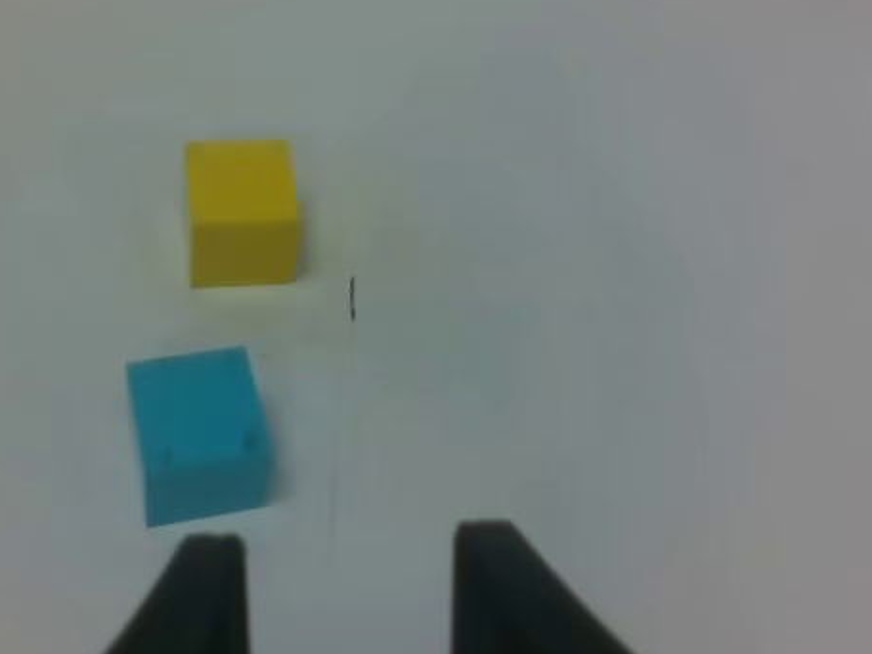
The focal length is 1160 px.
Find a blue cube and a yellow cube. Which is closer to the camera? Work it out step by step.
Blue cube: at (197, 431), depth ≈ 36.4 cm
Yellow cube: at (243, 213), depth ≈ 42.0 cm
Comparison: 36.4 < 42.0
Answer: blue cube
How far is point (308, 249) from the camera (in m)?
0.463
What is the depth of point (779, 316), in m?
0.465
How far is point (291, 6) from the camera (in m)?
0.558
